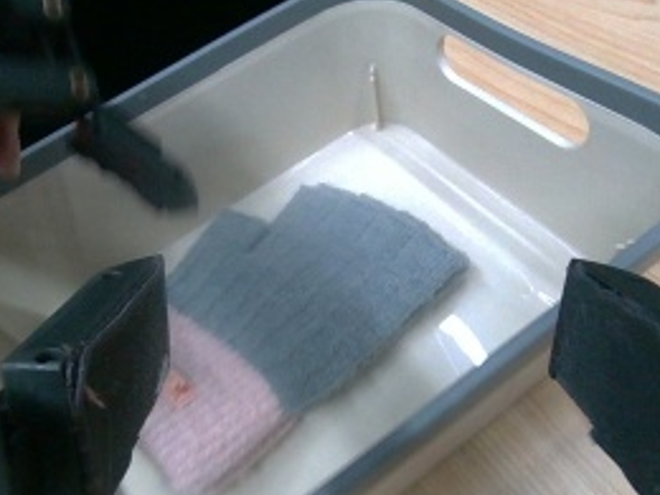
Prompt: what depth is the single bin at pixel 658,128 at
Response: 19.0cm.

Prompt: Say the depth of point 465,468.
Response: 21.1cm.

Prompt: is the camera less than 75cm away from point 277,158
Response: Yep.

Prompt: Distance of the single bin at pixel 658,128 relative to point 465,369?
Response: 11.3cm.

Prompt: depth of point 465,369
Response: 23.1cm.

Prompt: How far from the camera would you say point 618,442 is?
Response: 8.3cm.

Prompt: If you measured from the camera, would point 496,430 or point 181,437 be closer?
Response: Point 181,437.

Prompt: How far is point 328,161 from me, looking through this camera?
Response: 31.9cm.

